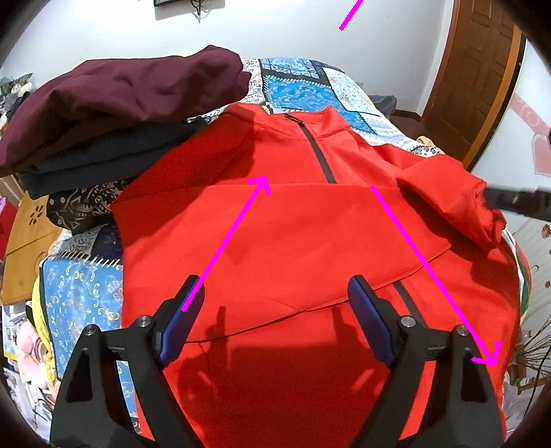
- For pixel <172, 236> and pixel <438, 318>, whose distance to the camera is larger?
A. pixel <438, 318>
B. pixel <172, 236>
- B
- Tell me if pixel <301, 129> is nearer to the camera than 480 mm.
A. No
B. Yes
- B
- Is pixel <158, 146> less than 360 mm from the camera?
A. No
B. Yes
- B
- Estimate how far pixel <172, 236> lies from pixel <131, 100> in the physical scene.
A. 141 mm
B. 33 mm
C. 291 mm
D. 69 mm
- A
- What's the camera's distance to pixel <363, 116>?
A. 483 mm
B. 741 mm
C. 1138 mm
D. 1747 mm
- A
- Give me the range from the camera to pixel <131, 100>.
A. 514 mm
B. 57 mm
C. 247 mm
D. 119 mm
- D
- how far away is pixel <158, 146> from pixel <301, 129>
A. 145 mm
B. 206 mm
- B
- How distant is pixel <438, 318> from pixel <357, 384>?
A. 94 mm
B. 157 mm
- A
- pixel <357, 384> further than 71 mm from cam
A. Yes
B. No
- A
